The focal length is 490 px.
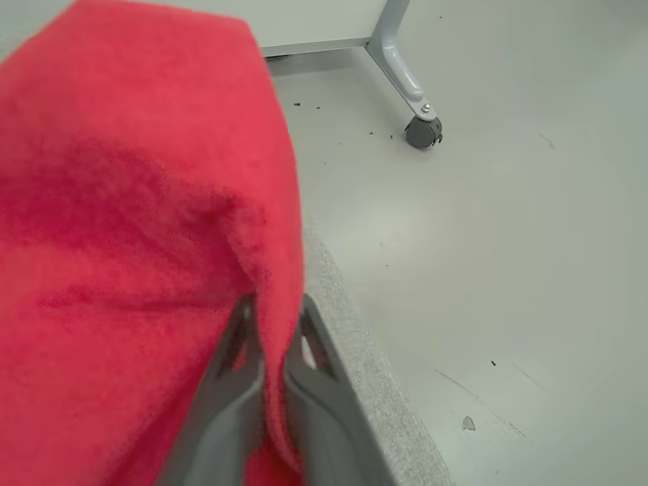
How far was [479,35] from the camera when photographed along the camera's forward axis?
3.967 feet

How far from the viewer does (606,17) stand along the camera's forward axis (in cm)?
147.2

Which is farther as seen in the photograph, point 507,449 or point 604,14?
point 604,14

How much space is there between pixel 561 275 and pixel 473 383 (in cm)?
27.8

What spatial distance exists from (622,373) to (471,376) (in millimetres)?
255

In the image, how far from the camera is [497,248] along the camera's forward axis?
83.0cm

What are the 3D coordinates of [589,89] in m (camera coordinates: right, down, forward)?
(0.598, -0.346, 1.212)

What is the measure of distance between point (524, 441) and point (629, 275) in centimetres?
40.5

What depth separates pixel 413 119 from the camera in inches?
34.56

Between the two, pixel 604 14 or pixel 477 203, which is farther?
pixel 604 14

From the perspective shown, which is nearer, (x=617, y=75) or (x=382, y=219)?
(x=382, y=219)

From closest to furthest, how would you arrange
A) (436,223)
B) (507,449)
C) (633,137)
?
1. (507,449)
2. (436,223)
3. (633,137)

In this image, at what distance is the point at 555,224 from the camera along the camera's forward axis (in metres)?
0.908

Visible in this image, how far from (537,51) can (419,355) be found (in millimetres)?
910

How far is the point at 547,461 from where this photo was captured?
0.648m

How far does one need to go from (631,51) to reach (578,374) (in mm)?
1039

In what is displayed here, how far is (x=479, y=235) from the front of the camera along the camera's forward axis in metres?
0.835

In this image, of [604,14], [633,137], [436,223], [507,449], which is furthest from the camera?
[604,14]

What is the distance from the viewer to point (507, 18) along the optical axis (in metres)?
1.300

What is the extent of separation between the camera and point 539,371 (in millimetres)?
722

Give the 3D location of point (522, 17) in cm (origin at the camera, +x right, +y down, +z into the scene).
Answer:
(49.2, -56.3, 132.4)

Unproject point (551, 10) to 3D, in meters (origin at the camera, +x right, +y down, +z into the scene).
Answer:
(0.592, -0.609, 1.395)

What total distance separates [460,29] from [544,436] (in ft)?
3.007
